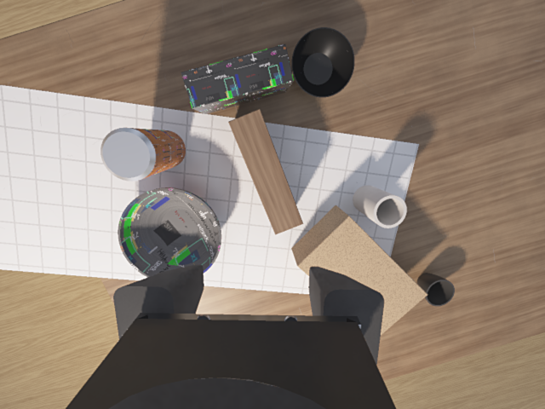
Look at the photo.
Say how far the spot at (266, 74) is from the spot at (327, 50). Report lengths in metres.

0.127

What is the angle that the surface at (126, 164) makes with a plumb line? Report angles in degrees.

90

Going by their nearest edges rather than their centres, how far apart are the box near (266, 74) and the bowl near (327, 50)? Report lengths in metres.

0.011

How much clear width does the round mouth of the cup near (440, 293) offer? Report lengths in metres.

0.044

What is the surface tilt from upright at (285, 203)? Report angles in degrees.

90

